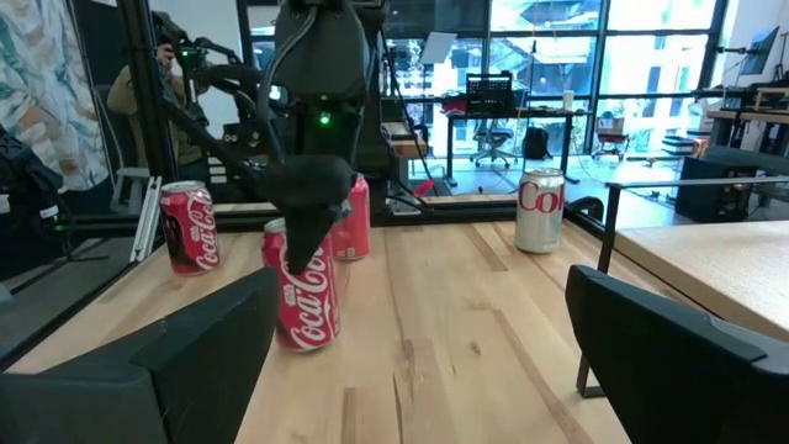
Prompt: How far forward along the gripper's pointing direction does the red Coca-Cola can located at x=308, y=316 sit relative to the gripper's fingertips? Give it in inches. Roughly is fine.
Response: 9

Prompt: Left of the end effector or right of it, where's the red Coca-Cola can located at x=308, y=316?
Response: left

